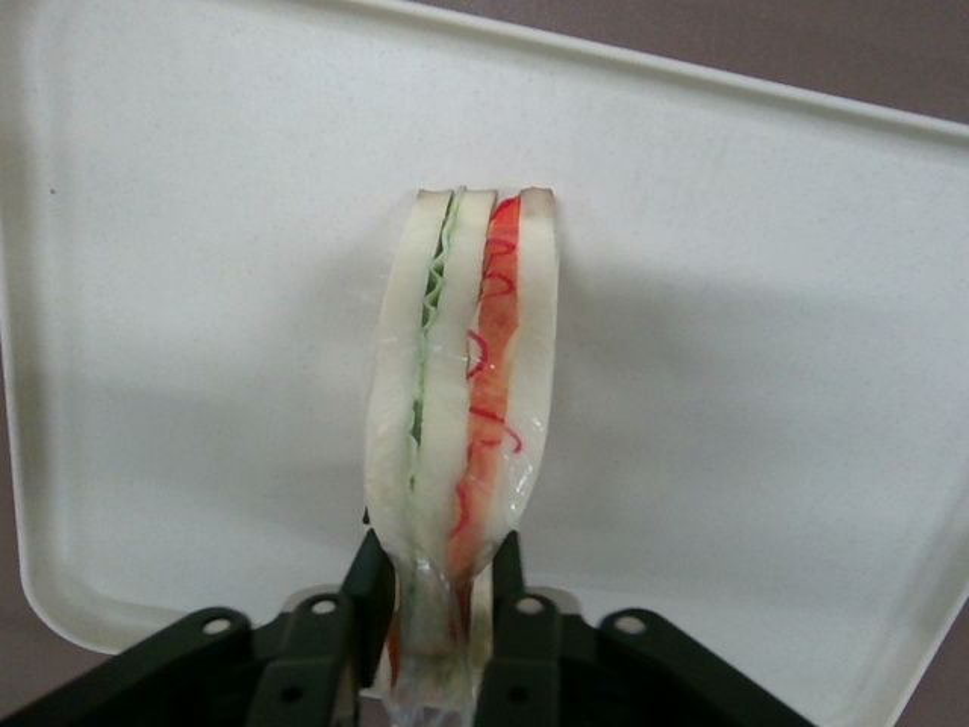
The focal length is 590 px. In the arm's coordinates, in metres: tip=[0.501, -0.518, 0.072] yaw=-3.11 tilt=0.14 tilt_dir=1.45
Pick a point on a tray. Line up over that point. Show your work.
Tray: at (754, 480)
Spot straight below the gripper: (445, 559)
Error right in the picture ≈ 0.116 m
Error up in the picture ≈ -0.013 m, after correcting for the viewing angle (in raw pixels, the point is above the landing spot)
Picture right, in the arm's axes = (cos(yaw), sin(yaw)) = (cos(-3.11), sin(-3.11)) = (-1.000, -0.032)
Picture up, in the arm's axes = (-sin(yaw), cos(yaw)) = (0.032, -1.000)
Move = error right × picture right + error up × picture up = 0.116 × (-1.000, -0.032) + (-0.013) × (0.032, -1.000) = (-0.116, 0.009) m
Goal = tip + move = (0.501, -0.518) + (-0.116, 0.009) = (0.385, -0.509) m
Length of the move = √((-0.116)² + 0.009²) = 0.116 m
Lined up already (within 0.02 m)? 0.116 ≥ 0.02, so no
